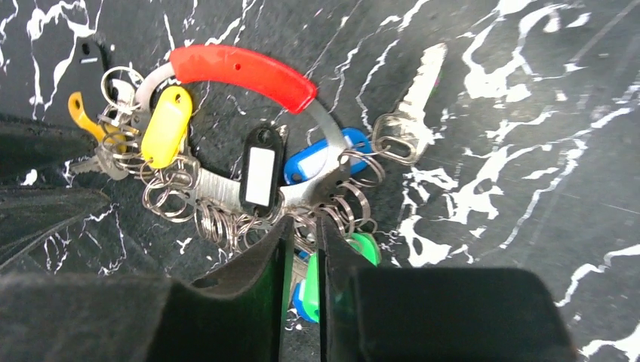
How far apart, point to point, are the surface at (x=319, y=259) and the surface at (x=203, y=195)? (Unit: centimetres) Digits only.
12.2
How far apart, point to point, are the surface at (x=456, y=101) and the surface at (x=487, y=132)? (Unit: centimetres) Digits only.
1.9
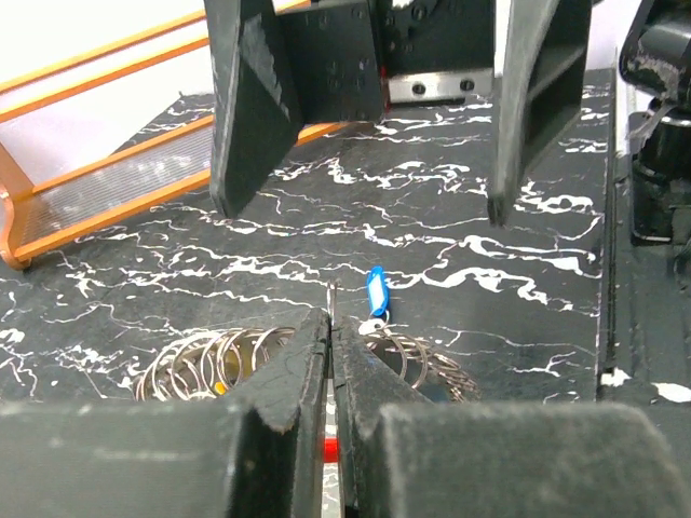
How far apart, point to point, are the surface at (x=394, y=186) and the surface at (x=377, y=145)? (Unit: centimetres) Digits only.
9.7
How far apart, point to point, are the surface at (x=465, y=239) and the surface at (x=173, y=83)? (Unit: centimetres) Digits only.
69.6
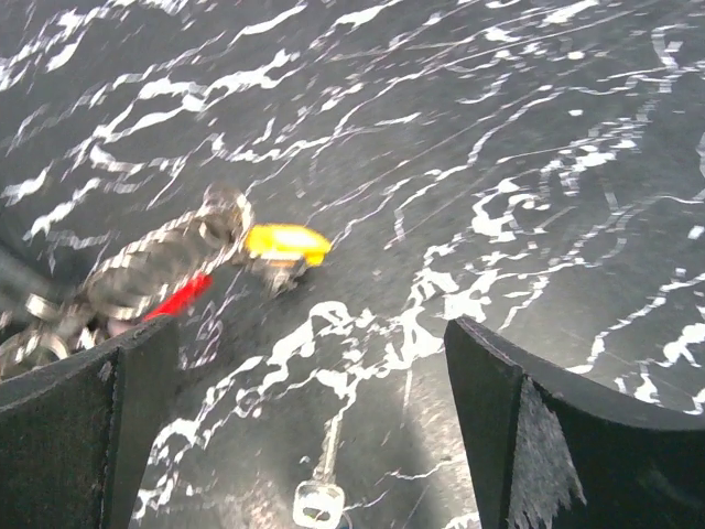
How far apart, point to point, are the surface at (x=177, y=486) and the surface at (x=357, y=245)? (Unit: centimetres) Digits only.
16.4
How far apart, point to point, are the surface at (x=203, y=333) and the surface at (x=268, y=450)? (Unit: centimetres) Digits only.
7.6
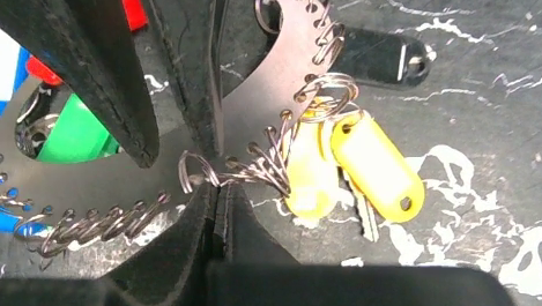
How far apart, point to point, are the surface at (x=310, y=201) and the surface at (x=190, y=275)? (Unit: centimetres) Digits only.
12.8
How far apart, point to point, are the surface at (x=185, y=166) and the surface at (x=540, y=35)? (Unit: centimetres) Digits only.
15.9
